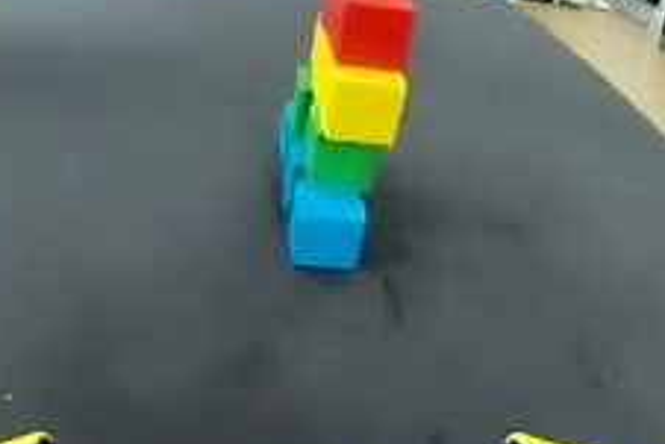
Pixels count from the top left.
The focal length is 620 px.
Sliding the yellow cube at <357, 101> over to the blue cube at <325, 219> would move it in the image in this vertical direction: down.
The vertical direction in the picture that takes the blue cube at <325, 219> to the red cube at <372, 19> is up.
